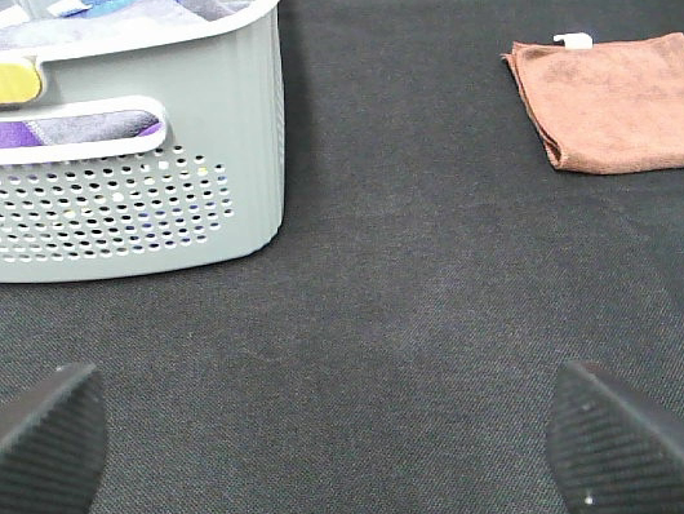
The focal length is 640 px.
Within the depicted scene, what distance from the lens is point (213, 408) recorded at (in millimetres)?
371

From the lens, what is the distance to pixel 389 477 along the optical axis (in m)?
0.348

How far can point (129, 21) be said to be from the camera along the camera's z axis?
0.450m

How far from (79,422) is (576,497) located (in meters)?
0.085

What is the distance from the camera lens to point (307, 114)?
532mm

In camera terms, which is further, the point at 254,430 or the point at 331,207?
the point at 331,207

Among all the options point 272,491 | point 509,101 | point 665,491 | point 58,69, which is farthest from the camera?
point 509,101

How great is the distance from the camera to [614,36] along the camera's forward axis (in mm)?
594

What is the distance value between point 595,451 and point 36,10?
60.7 centimetres

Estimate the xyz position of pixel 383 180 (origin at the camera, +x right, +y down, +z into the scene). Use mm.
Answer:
(32, -59, 483)

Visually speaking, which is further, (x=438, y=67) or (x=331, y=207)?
(x=438, y=67)

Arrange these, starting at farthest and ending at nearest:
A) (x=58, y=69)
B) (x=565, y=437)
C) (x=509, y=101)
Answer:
(x=509, y=101), (x=58, y=69), (x=565, y=437)

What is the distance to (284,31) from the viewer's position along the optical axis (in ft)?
1.983

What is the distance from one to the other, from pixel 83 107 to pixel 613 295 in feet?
1.101

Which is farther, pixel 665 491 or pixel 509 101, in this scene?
pixel 509 101

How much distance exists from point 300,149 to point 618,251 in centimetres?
24.5

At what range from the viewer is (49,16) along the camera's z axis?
551 mm

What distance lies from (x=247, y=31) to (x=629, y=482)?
264 millimetres

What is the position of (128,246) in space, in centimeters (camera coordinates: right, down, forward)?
(-13.4, -0.7, 39.6)

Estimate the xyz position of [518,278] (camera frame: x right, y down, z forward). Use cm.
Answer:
(11.7, 1.4, 42.7)

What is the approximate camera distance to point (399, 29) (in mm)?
612

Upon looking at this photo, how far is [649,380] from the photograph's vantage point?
1.254ft

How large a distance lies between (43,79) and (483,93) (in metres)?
0.373
